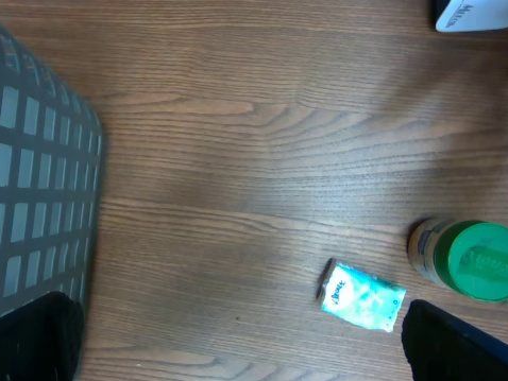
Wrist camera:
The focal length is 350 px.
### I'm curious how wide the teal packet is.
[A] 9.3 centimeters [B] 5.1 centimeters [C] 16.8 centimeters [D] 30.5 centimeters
B

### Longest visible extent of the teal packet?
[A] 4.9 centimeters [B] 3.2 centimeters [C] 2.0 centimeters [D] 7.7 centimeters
D

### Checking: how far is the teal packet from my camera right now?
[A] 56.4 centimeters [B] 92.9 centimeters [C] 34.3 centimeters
C

